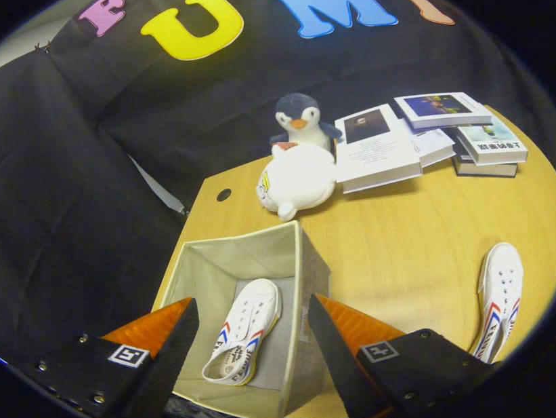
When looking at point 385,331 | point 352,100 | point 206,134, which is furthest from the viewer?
point 206,134

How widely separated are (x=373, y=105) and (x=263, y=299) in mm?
704

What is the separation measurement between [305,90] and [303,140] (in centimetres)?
27.6

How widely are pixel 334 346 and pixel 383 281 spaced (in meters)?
0.254

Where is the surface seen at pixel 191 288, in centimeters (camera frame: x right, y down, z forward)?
(-13.3, 14.3, 31.1)

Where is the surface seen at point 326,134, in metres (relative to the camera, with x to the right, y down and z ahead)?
(0.117, -0.200, 0.493)

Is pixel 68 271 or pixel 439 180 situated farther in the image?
pixel 68 271

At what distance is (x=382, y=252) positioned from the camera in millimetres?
341

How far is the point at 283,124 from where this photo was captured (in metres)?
0.477

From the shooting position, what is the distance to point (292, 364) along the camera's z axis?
13.8 centimetres

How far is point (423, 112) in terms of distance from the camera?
387 mm

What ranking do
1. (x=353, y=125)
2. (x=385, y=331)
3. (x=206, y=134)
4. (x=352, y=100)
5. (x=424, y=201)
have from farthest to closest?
(x=206, y=134) > (x=352, y=100) > (x=353, y=125) > (x=424, y=201) > (x=385, y=331)

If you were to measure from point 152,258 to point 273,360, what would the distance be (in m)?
0.770

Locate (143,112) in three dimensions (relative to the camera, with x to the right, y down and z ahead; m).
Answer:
(-0.499, -0.431, 0.664)

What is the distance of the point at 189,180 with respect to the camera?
3.077ft

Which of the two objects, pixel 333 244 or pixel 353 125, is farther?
pixel 353 125

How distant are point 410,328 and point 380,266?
131 millimetres

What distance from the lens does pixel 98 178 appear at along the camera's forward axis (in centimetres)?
65.3

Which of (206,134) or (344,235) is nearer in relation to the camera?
(344,235)

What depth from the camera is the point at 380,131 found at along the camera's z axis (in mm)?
430

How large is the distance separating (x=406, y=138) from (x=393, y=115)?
120 millimetres

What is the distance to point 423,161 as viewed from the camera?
14.62 inches

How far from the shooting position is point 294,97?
1.422ft
